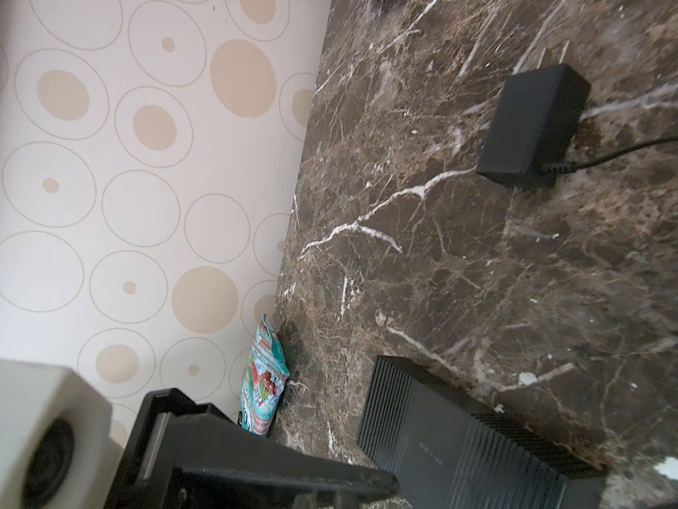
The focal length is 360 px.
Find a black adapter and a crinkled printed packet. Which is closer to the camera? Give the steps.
Black adapter: pixel (544, 96), depth: about 17.4 cm
Crinkled printed packet: pixel (265, 370), depth: about 47.1 cm
Comparison: 17.4 < 47.1
Answer: black adapter
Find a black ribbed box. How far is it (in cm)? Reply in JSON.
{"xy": [486, 480], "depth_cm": 16.9}
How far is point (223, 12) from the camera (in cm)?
54.7
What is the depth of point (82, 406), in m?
0.096
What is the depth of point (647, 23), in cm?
16.2
